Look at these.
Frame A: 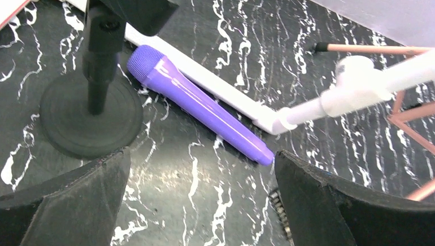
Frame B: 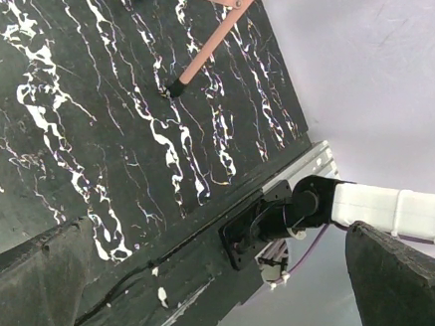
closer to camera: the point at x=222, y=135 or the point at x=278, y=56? The point at x=222, y=135
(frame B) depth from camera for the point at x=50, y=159 About 17.6 in
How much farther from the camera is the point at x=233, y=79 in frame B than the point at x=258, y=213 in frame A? 14.3 in
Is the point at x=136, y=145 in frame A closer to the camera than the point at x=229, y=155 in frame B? Yes
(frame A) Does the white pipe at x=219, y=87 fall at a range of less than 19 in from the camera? Yes
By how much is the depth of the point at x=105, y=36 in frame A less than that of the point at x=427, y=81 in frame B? 23.8 in
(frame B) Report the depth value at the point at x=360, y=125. About 32.9 in
